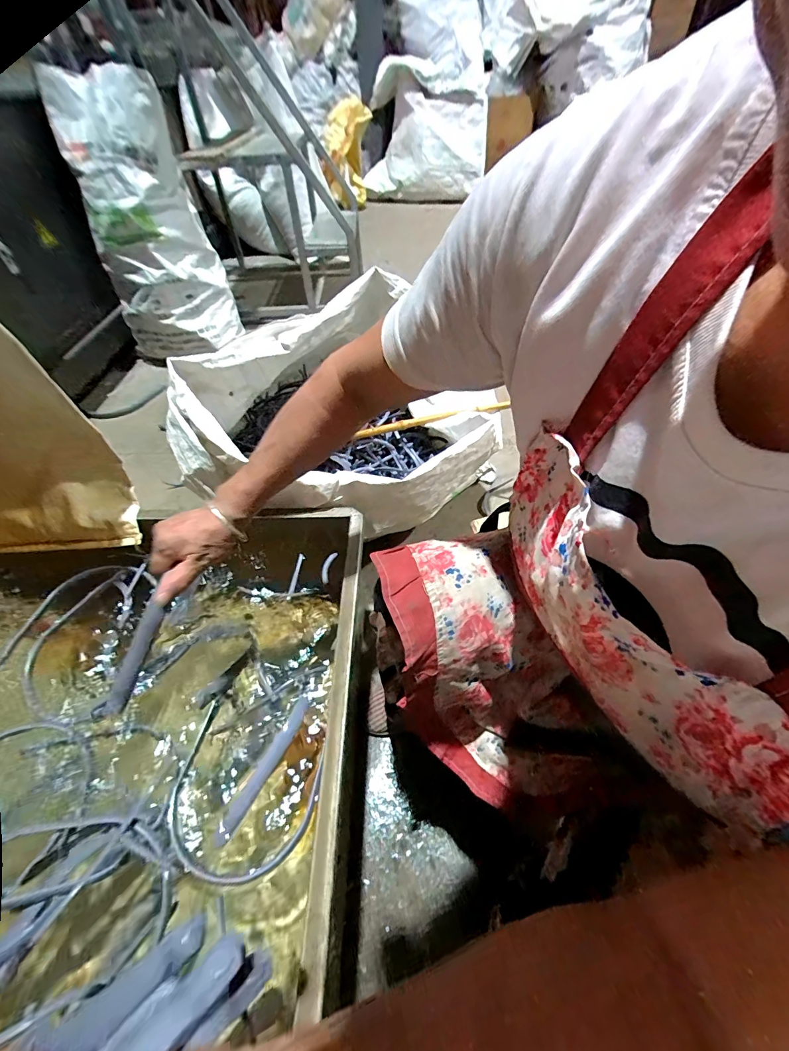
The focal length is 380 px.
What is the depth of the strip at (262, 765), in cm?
47.5
